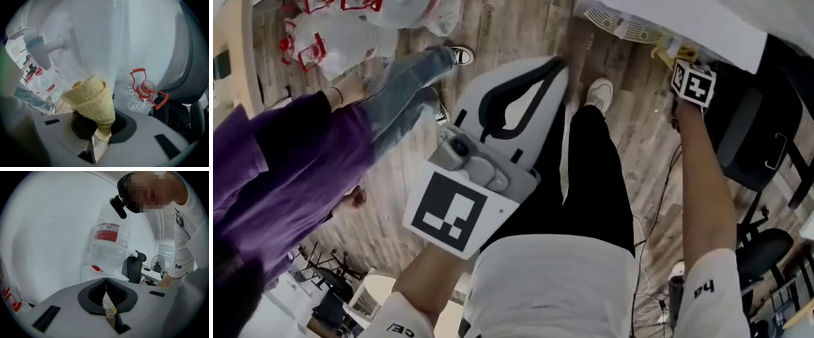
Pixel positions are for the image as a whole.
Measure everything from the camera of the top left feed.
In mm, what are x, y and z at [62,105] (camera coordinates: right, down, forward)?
(-634, 334, 556)

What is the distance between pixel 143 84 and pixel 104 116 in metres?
0.176

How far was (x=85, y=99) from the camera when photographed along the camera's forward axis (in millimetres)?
58

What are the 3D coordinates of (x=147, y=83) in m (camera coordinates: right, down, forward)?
(0.153, 0.003, 0.148)

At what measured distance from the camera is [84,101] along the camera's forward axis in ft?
0.192

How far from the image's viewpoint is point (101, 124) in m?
0.066

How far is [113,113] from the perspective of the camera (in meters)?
0.070

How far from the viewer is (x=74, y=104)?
59mm

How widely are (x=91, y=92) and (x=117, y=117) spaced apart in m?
0.060

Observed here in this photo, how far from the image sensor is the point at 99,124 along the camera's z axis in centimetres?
6.7

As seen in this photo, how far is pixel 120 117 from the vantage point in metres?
0.065

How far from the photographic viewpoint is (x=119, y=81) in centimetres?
37.3

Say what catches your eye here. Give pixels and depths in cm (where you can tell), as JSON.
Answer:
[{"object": "yellow terry cloth", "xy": [91, 98], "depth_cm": 5.9}, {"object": "grey tap", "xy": [39, 45]}, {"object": "water dispenser", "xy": [98, 39]}]

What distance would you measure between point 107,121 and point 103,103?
3.5 cm
